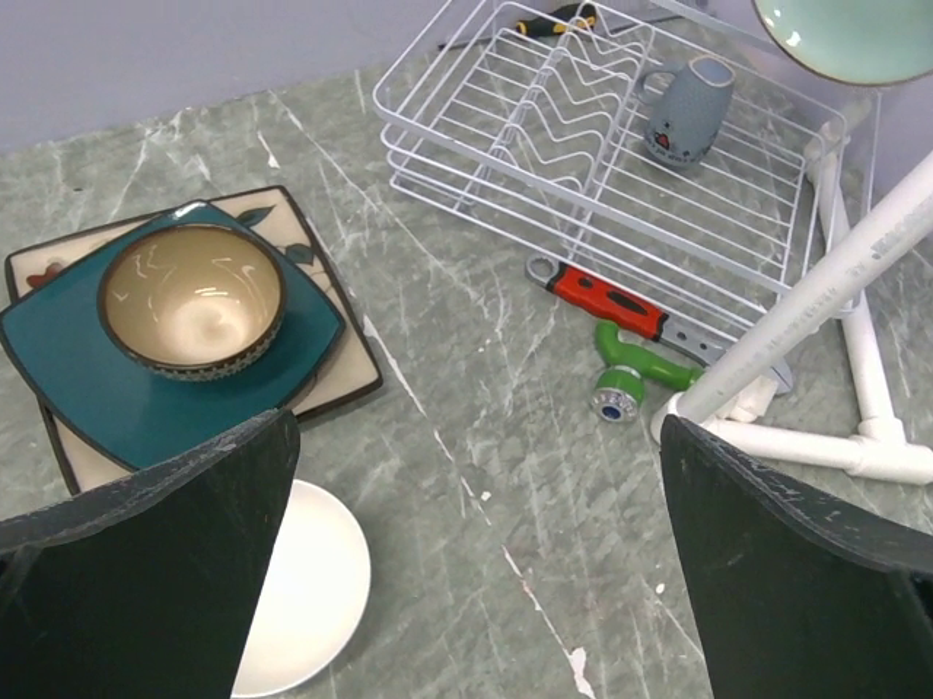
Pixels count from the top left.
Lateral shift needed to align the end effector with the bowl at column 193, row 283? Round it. I'd say 0.21 metres left.
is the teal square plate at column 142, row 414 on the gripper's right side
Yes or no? no
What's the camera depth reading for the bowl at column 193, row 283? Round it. It's about 0.44 metres away.
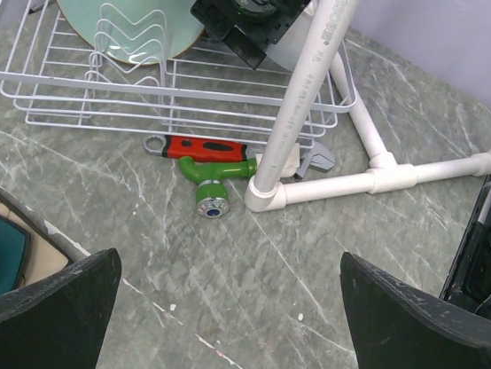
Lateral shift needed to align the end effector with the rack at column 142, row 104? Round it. I'd say 0.12 metres left.
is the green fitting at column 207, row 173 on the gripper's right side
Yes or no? no
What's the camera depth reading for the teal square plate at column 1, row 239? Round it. It's about 0.38 metres away.
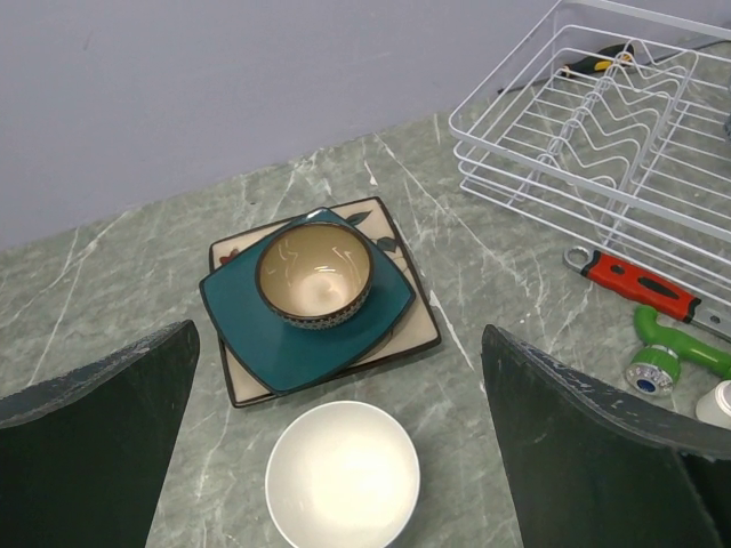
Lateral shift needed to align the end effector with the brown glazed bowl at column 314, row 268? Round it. I'd say 0.04 metres left.
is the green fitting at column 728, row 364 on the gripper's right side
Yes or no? yes
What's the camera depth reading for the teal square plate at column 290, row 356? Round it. It's about 0.47 metres away.
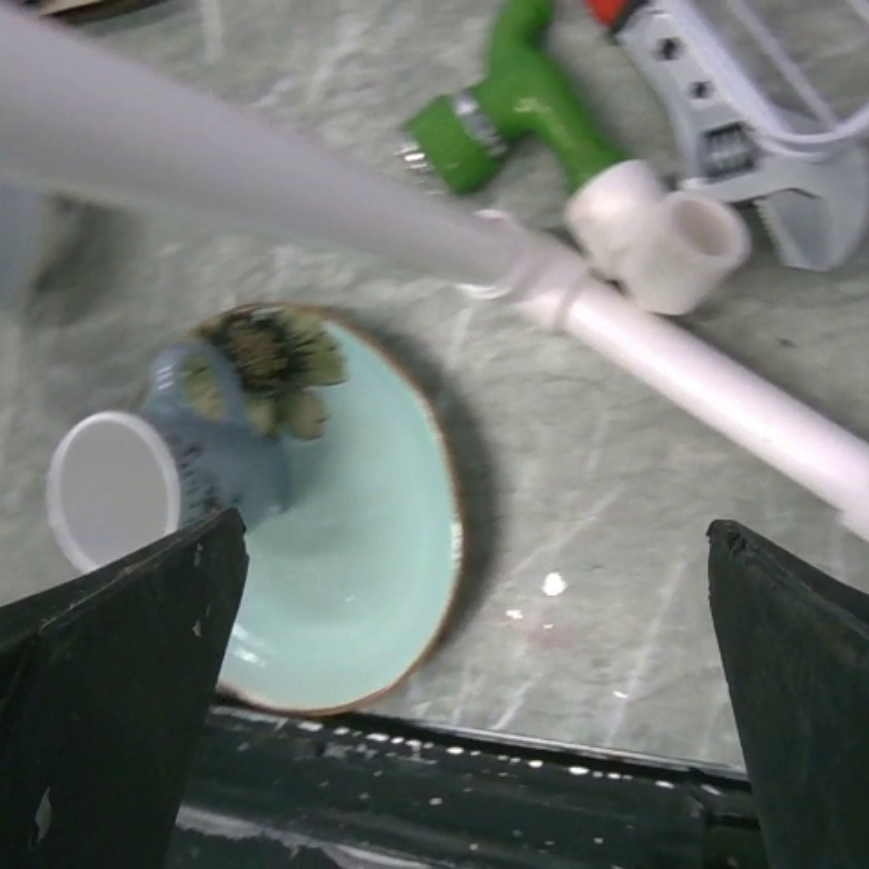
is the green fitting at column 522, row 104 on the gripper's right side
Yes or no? yes
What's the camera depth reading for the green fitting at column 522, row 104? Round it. It's about 0.31 metres away.
